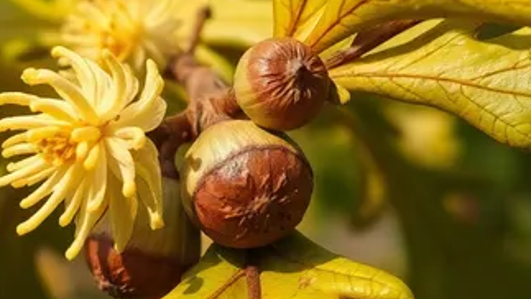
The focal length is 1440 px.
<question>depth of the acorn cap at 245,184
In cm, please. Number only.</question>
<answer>17.6</answer>
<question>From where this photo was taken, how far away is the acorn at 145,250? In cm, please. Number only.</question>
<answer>18.8</answer>
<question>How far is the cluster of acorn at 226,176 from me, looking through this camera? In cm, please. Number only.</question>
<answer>17.7</answer>
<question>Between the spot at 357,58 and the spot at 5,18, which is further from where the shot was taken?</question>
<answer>spot at 5,18</answer>
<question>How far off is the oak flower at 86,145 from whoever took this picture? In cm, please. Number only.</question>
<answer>18.2</answer>
